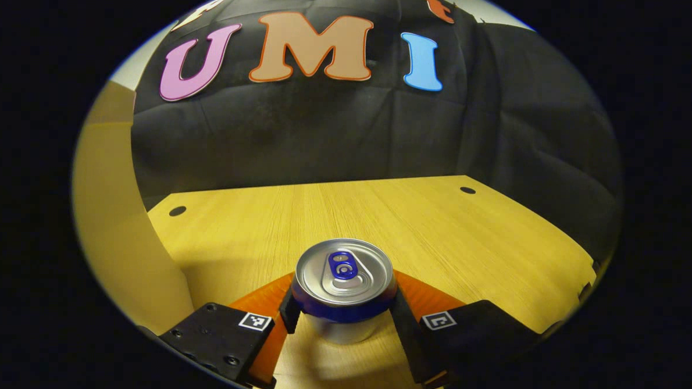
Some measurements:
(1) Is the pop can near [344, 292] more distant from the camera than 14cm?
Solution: Nope
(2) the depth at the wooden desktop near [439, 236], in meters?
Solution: It's about 0.312m away.
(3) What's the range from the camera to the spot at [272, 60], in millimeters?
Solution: Approximately 321mm.
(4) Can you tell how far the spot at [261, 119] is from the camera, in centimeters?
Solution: Depth: 41.2cm.
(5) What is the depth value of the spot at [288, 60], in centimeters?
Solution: Approximately 33.6cm.
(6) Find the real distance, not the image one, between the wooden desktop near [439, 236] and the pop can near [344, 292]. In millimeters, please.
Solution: About 286mm apart.
